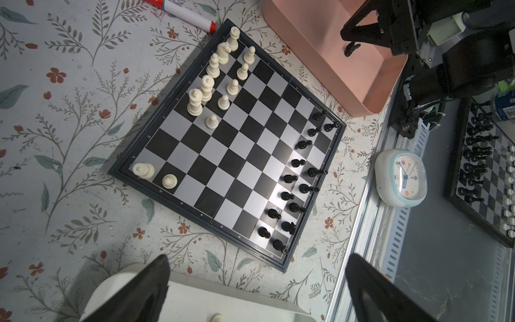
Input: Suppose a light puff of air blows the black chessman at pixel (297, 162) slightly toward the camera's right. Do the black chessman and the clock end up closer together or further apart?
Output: closer together
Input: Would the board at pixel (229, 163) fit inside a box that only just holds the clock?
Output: no
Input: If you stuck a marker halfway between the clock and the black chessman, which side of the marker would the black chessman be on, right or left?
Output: left
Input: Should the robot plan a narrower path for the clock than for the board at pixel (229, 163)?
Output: yes
